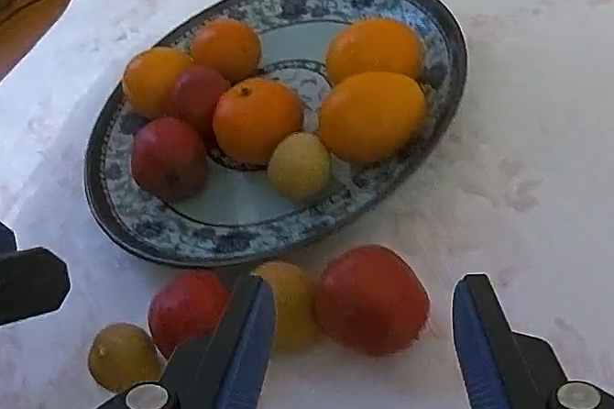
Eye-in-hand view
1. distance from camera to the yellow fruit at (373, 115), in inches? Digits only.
7.6
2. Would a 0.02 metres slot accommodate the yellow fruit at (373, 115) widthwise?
no
